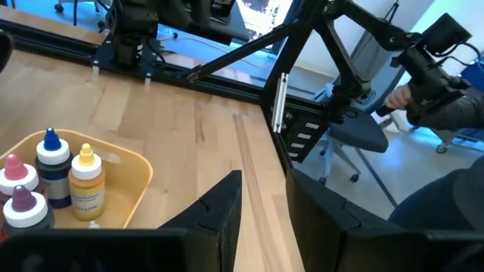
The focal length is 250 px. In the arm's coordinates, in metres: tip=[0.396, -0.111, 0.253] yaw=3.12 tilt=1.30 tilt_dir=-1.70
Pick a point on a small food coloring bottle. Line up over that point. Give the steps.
Small food coloring bottle: at (27, 210)
Going straight down, the gripper lands: below the image
Offset right in the image ≈ -0.147 m
Offset up in the image ≈ 0.053 m
Image right, in the arm's axes = (cos(yaw), sin(yaw)) = (cos(3.12), sin(3.12)) = (-1.000, 0.022)
Image up, in the arm's axes = (-sin(yaw), cos(yaw)) = (-0.022, -1.000)
Move = offset right × image right + offset up × image up = -0.147 × (-1.000, 0.022) + 0.053 × (-0.022, -1.000) = (0.146, -0.056) m
Goal = tip + move = (0.396, -0.111) + (0.146, -0.056) = (0.542, -0.167) m
Length of the move = √(0.146² + (-0.056)²) = 0.156 m
Lined up before moving (within 0.02 m)? 0.156 ≥ 0.02, so no
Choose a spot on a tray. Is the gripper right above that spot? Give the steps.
Tray: at (128, 168)
Going straight down, the gripper lands: below the image
Offset right in the image ≈ -0.098 m
Offset up in the image ≈ 0.159 m
Image right, in the arm's axes = (cos(yaw), sin(yaw)) = (cos(3.12), sin(3.12)) = (-1.000, 0.022)
Image up, in the arm's axes = (-sin(yaw), cos(yaw)) = (-0.022, -1.000)
Move = offset right × image right + offset up × image up = -0.098 × (-1.000, 0.022) + 0.159 × (-0.022, -1.000) = (0.095, -0.161) m
Goal = tip + move = (0.396, -0.111) + (0.095, -0.161) = (0.491, -0.272) m
Length of the move = √(0.095² + (-0.161)²) = 0.187 m
Lined up (within 0.02 m)? 0.187 ≥ 0.02, so no
